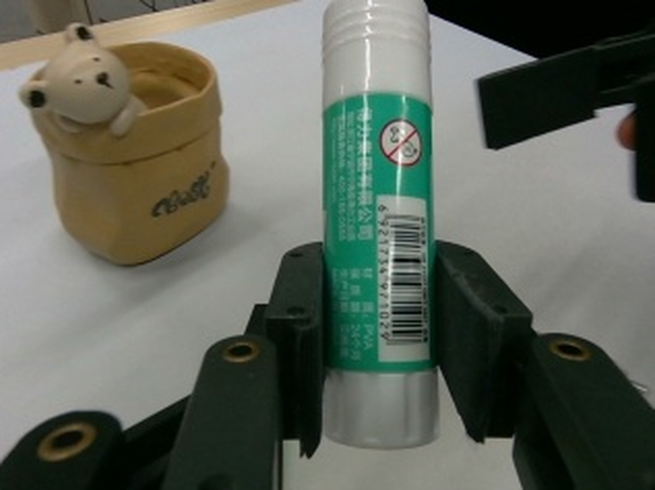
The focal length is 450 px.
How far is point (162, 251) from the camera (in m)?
0.22
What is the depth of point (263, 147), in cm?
30.1
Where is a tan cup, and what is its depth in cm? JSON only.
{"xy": [141, 180], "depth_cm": 18.9}
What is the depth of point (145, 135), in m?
0.18
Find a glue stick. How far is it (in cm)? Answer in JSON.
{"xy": [379, 236], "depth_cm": 8.2}
